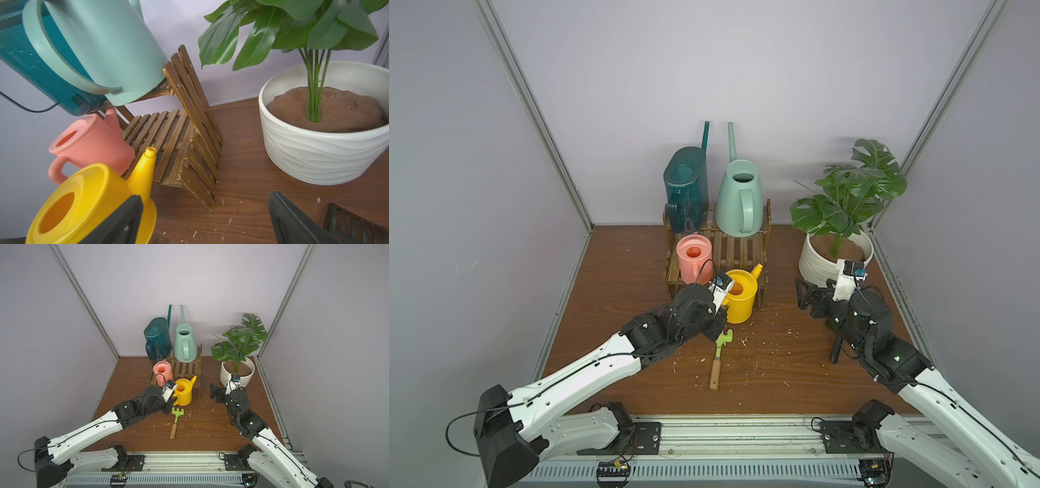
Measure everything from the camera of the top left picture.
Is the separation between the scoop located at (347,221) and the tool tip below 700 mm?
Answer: yes
